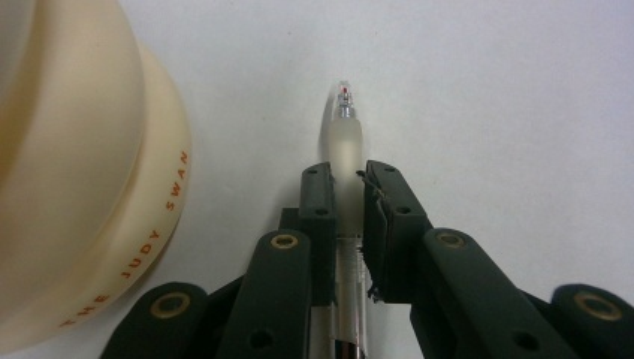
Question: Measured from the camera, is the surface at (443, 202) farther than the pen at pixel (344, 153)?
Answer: yep

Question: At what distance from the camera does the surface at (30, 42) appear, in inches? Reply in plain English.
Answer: The distance from the camera to the surface at (30, 42) is 1.8 in.

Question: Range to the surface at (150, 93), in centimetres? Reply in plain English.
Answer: The surface at (150, 93) sits 8.6 cm from the camera.

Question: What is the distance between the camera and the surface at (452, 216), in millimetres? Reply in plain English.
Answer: The camera is separated from the surface at (452, 216) by 114 mm.

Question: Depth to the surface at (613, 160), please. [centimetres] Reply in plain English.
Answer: The camera is separated from the surface at (613, 160) by 12.2 cm.

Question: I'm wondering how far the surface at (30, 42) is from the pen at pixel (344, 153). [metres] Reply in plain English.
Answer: The vector from the pen at pixel (344, 153) to the surface at (30, 42) has a length of 0.067 m.

